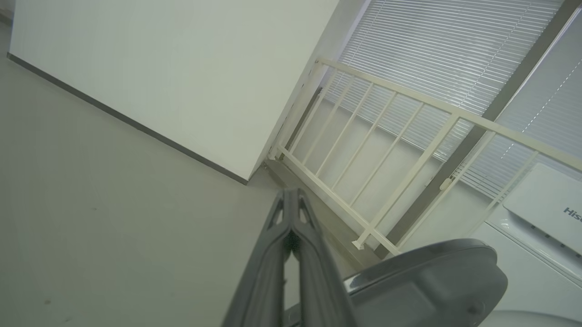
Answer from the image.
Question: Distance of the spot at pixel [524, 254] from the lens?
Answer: 356 mm

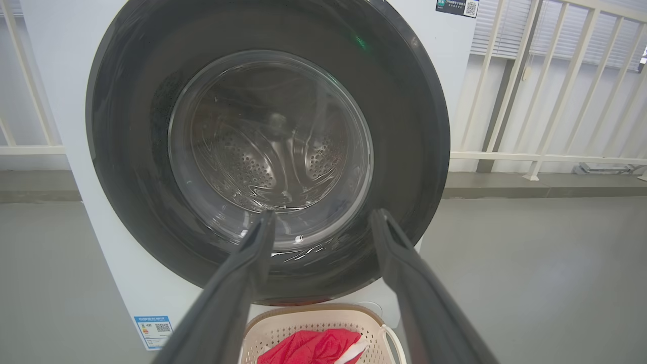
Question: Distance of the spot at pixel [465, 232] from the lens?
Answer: 1158 mm

